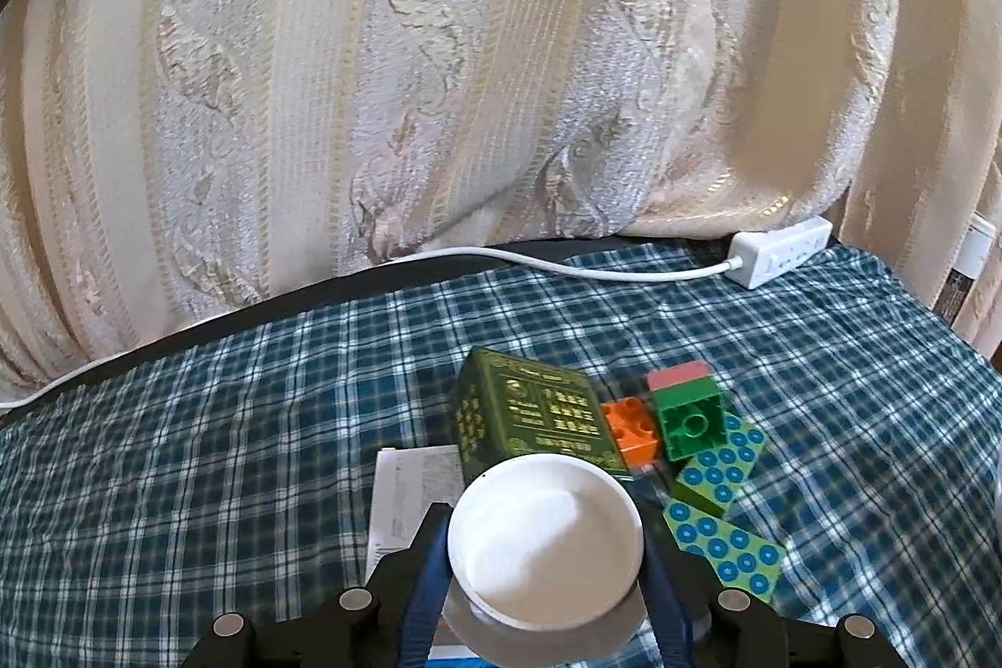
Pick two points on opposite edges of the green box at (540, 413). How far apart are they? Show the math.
Actual span ≈ 6.7 cm
Edges: (454, 416), (600, 411)
Span in the image = √((600 − 454)² + (416 − 411)²) = 146 px
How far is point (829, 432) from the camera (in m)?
0.237
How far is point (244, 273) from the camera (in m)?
0.317
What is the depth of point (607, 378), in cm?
27.0
